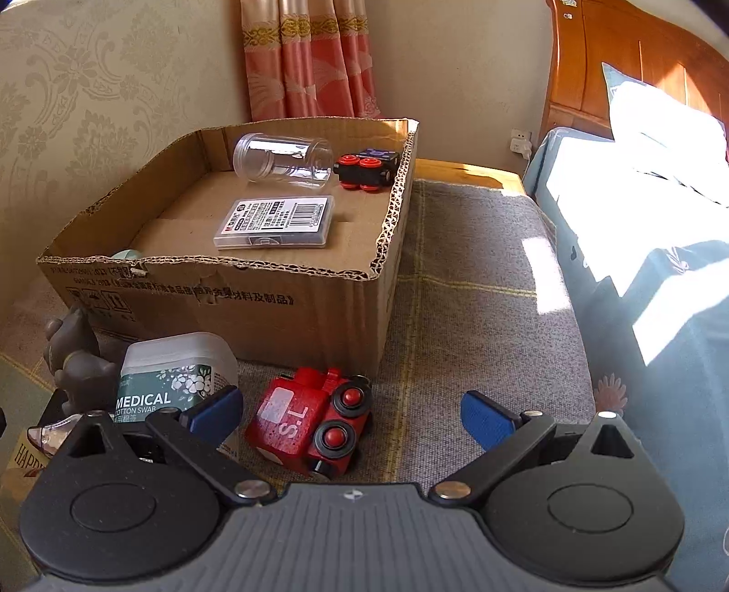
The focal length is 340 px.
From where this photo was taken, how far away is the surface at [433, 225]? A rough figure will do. About 29 centimeters.
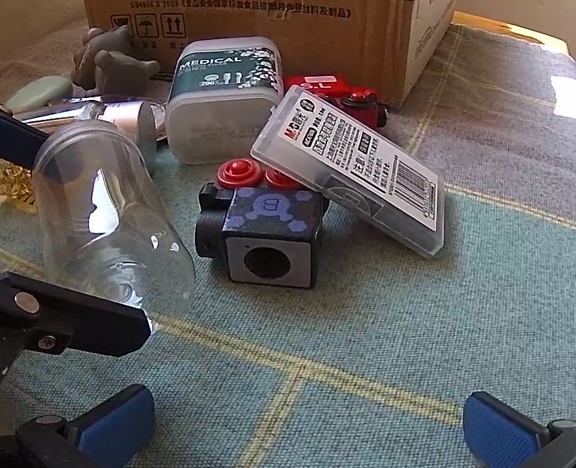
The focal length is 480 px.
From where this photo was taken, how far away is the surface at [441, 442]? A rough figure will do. About 14 centimeters.
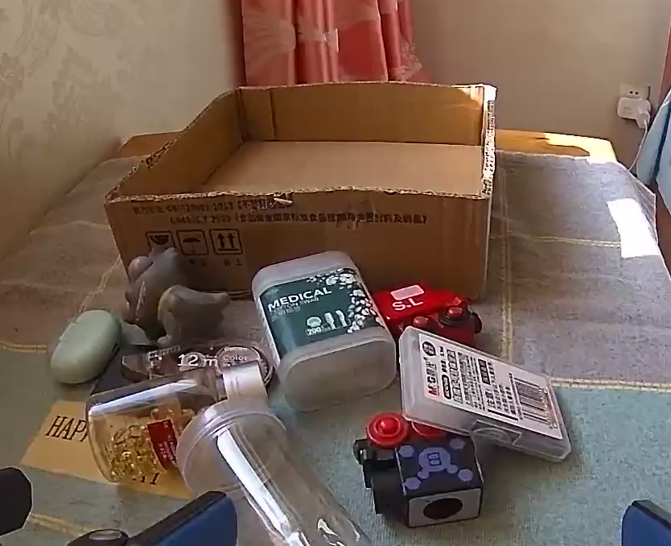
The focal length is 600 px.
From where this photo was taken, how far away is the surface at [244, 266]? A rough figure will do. About 40 centimeters.
